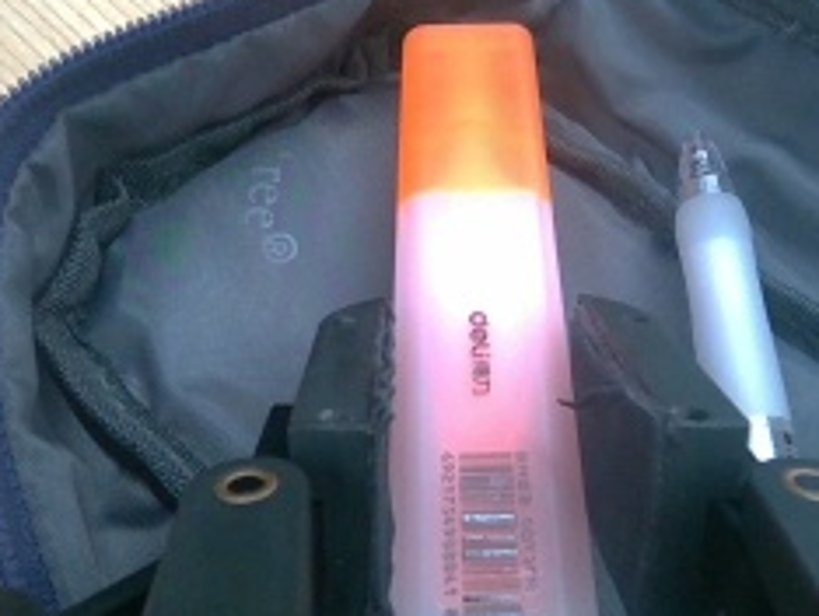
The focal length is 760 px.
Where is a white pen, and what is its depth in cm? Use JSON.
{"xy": [726, 295], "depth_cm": 11.5}
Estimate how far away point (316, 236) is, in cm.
13.6
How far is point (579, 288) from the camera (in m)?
0.13
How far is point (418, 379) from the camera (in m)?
0.09
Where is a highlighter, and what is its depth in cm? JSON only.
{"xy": [474, 250], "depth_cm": 9.8}
